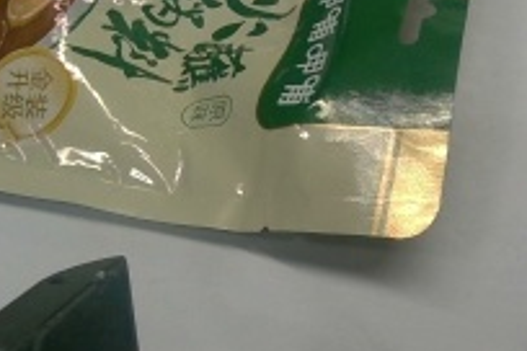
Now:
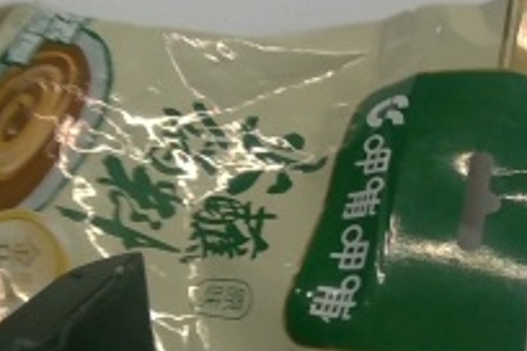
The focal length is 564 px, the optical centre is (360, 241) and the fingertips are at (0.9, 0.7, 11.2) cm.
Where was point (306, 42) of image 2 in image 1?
out of view
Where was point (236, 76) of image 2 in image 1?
out of view
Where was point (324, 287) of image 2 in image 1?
[290, 86]
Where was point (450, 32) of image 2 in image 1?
out of view
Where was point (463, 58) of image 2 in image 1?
out of view
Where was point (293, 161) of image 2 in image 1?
[269, 13]
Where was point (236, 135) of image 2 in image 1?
out of view
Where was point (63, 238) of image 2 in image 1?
[73, 68]
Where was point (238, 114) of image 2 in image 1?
out of view
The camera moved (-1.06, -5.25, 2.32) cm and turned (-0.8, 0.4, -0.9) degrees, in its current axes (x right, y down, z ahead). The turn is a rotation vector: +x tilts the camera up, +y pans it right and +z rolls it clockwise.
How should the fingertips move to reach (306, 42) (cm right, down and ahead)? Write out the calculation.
Same point in image 1: out of view, so can't triangulate
Estimated depth ≈ 17.3 cm
Right of the camera = (x - centre x) · depth / focal length = (306 - 360) · 17.3 / 564 = -1.7 cm
Down from the camera = (y - centre y) · depth / focal length = (42 - 241) · 17.3 / 564 = -6.1 cm
Offset = (right, down, depth) - fingertips = (-1.7, -6.1, 17.3) - (0.9, 0.7, 11.2) = (-2.6, -6.8, 6.1) cm
Between the fingers? no
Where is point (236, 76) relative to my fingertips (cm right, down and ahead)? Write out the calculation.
Same point in image 1: out of view, so can't triangulate
Estimated depth ≈ 16.4 cm
Right of the camera = (x - centre x) · depth / focal length = (236 - 360) · 16.4 / 564 = -3.6 cm
Down from the camera = (y - centre y) · depth / focal length = (76 - 241) · 16.4 / 564 = -4.8 cm
Offset = (right, down, depth) - fingertips = (-3.6, -4.8, 16.4) - (0.9, 0.7, 11.2) = (-4.5, -5.5, 5.2) cm
Between the fingers? no
